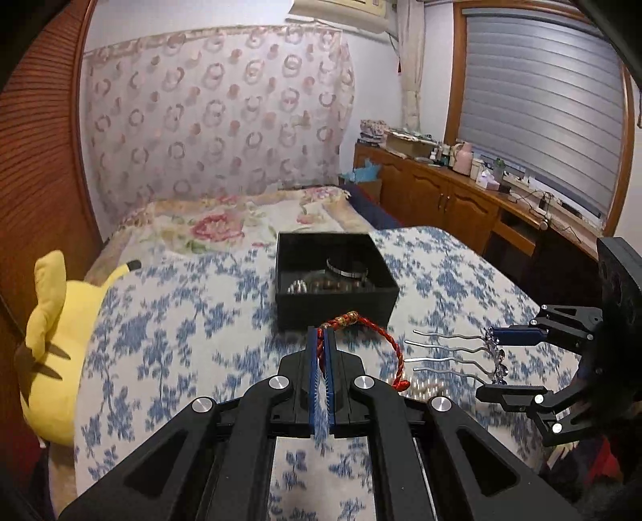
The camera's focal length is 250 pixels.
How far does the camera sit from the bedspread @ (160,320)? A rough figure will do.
About 26 cm.
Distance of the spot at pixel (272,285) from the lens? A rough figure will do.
About 33 cm.
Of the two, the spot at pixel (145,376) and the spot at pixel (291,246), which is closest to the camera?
The spot at pixel (145,376).
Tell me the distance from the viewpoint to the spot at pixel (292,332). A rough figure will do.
About 27 cm.
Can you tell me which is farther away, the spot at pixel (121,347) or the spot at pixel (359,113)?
The spot at pixel (359,113).
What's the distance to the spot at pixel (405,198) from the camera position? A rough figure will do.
About 174 cm.
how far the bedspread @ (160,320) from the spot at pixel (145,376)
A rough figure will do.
About 8 cm.
